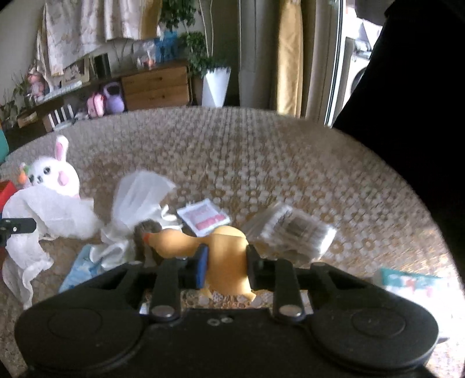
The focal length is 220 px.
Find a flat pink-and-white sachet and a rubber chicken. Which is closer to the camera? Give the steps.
Flat pink-and-white sachet: pixel (205, 218), depth ≈ 25.8 cm
Rubber chicken: pixel (221, 256), depth ≈ 12.5 cm
Compare the depths: 12.5 < 25.8
Closer: rubber chicken
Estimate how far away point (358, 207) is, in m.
0.28
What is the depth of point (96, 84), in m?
1.31
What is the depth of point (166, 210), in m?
0.26
